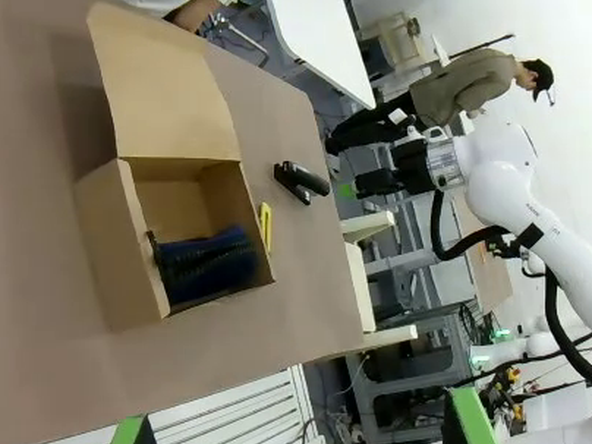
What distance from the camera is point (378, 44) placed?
177.53 inches

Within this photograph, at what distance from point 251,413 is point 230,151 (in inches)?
19.92

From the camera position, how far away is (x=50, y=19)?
0.609 meters

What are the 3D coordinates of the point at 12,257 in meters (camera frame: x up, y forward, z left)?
(-0.032, 0.487, 0.288)

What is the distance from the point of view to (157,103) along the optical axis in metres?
0.625

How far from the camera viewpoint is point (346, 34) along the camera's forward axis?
1670 millimetres

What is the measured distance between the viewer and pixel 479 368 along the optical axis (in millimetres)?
2430

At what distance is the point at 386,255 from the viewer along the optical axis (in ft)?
12.533

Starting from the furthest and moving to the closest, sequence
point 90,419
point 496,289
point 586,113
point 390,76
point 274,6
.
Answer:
point 390,76 > point 586,113 > point 496,289 > point 274,6 > point 90,419

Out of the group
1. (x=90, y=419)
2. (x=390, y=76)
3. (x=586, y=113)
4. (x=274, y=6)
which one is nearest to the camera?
(x=90, y=419)

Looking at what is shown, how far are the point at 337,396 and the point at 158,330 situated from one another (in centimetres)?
221.0

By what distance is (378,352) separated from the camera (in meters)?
2.691

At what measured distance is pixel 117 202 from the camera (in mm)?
554

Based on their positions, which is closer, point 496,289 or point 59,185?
point 59,185

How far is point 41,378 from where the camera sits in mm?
475

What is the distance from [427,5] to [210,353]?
4567 mm

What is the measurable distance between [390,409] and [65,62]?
2.598m

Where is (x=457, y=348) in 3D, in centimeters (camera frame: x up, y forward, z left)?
(-59.6, 242.2, -78.0)

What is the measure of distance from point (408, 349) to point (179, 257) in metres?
2.248

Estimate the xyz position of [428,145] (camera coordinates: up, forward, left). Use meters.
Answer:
(0.134, 0.898, -0.229)

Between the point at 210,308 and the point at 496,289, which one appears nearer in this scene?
the point at 210,308

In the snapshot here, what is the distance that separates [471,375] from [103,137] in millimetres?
2255

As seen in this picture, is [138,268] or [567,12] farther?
[567,12]
